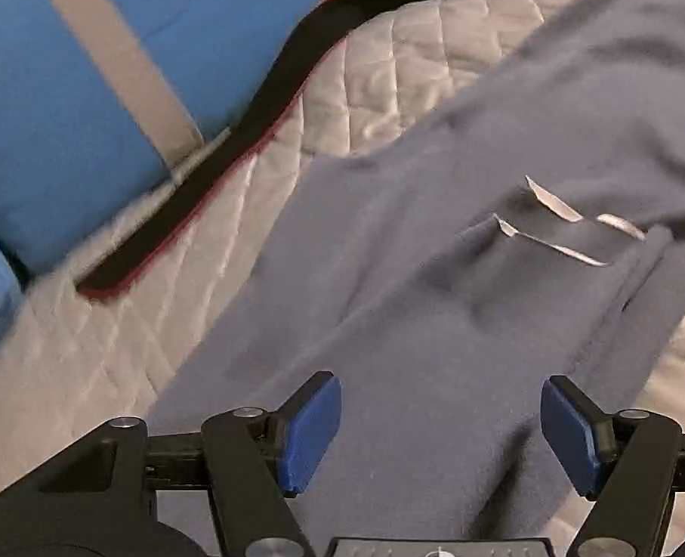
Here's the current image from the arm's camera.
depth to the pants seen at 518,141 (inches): 11.2
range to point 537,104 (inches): 11.6
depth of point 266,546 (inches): 2.6
